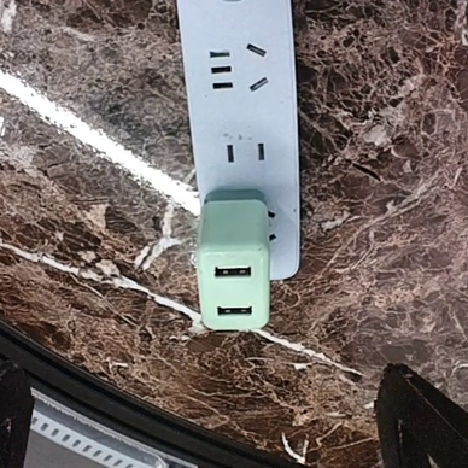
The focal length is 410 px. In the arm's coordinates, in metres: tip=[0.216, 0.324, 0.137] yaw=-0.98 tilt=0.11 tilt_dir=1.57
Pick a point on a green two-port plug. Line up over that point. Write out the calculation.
Green two-port plug: pixel (233, 237)
Where the gripper would land: (220, 277)
Gap right in the picture ≈ 0.004 m
Gap up in the picture ≈ 0.014 m
Picture right, in the arm's axes = (cos(yaw), sin(yaw)) = (cos(-0.98), sin(-0.98)) = (0.557, -0.830)
Picture up, in the arm's axes = (-sin(yaw), cos(yaw)) = (0.830, 0.557)
Move = gap right × picture right + gap up × picture up = 0.004 × (0.557, -0.830) + 0.014 × (0.830, 0.557) = (0.014, 0.004) m
New position = tip + move = (0.216, 0.324) + (0.014, 0.004) = (0.230, 0.328) m
Distance to move = √(0.014² + 0.004²) = 0.015 m
Lined up before the move (within 0.02 m)? 0.015 < 0.02, so yes
